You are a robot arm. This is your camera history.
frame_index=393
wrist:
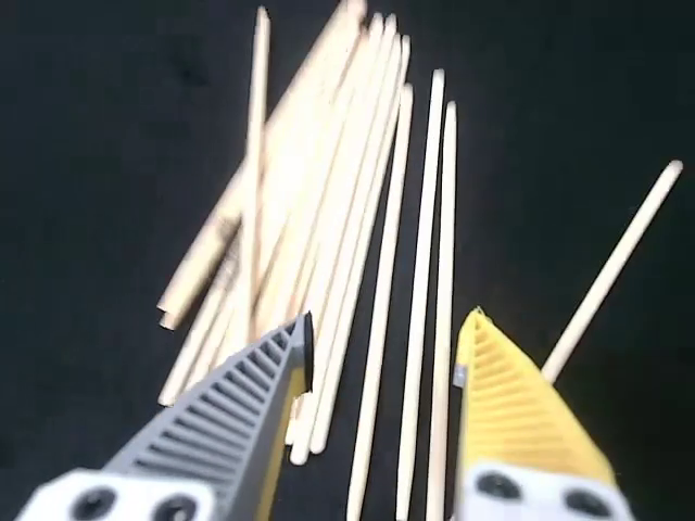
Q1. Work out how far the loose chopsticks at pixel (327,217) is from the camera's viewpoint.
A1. 22.0 cm

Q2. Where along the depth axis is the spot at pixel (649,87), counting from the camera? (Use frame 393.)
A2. 23.7 cm

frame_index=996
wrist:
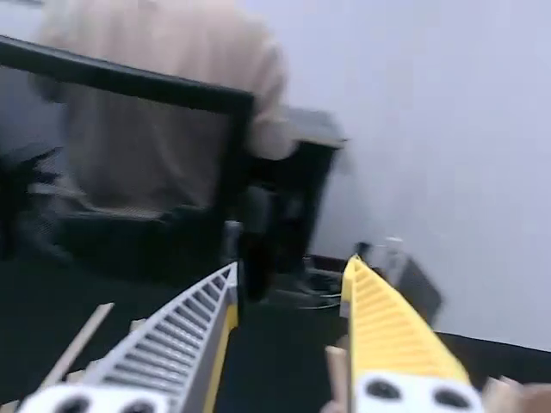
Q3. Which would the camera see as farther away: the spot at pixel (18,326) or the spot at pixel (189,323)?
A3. The spot at pixel (18,326)

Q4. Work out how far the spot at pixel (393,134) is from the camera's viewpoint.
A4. 159.6 cm

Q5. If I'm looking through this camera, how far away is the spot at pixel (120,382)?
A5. 7.8 cm

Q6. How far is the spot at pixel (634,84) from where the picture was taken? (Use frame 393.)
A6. 23.8 cm

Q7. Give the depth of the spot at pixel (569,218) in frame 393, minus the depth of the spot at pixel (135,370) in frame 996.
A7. 13.1 cm

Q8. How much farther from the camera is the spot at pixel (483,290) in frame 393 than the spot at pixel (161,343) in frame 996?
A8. 11.1 cm

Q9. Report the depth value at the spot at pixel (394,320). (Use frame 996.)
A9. 9.8 cm

